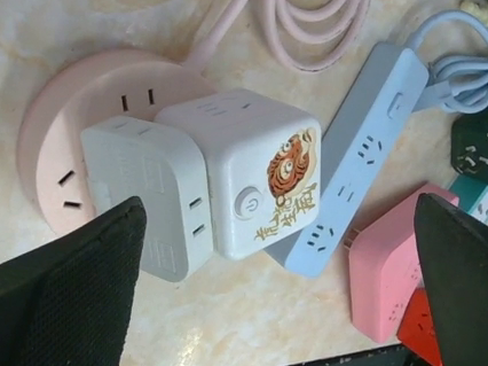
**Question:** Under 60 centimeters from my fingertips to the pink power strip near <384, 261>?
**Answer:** Yep.

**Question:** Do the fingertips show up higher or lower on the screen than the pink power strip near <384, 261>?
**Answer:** Higher.

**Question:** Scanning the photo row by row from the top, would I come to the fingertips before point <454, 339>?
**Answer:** Yep.

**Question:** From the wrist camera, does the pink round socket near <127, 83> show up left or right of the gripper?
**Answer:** Left.

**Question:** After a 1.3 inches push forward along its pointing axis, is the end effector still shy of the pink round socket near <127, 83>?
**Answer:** Yep.

